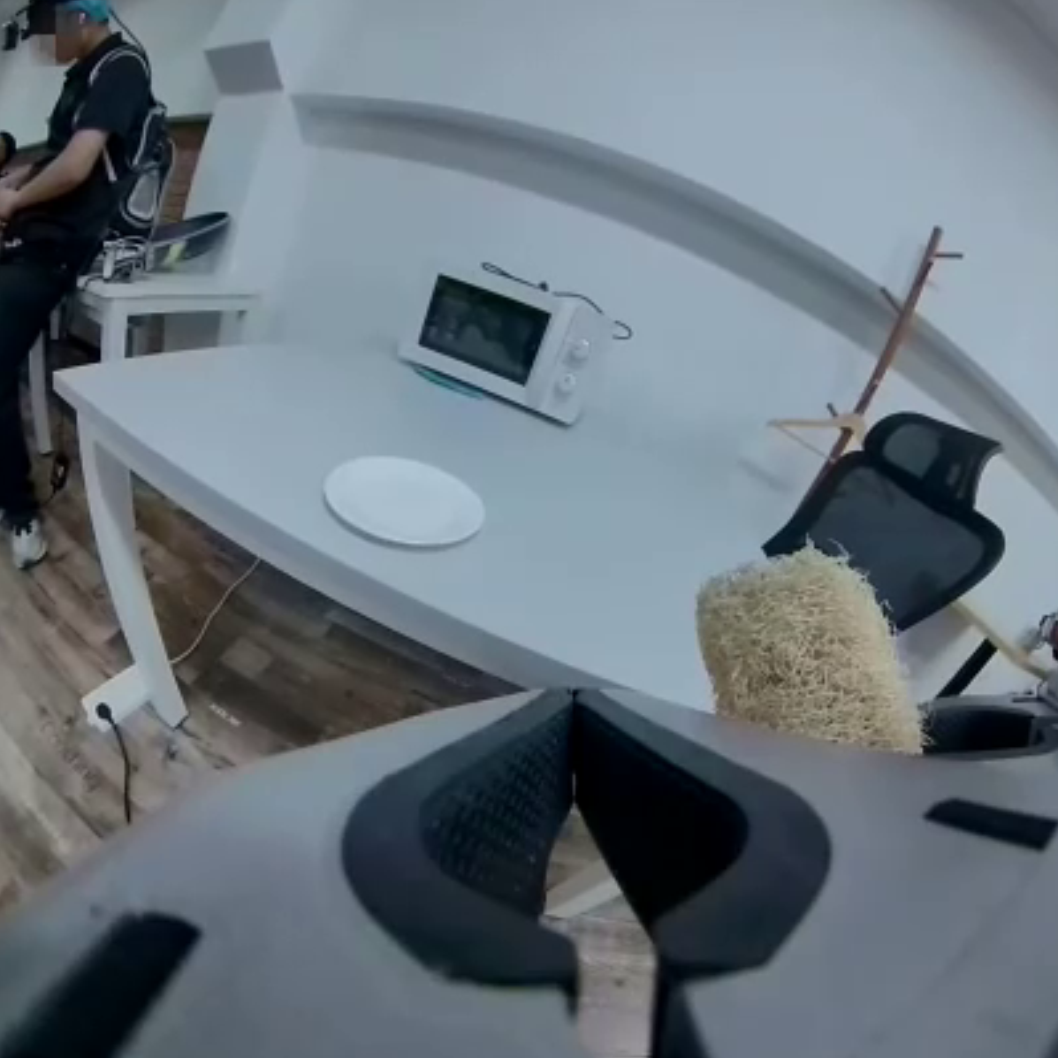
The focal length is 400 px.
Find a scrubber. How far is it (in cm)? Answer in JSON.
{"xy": [810, 645], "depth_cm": 10.6}
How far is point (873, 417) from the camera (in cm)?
118.2
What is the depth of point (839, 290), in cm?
106.6
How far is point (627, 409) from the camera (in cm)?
128.3
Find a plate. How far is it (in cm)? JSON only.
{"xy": [401, 502], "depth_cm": 35.9}
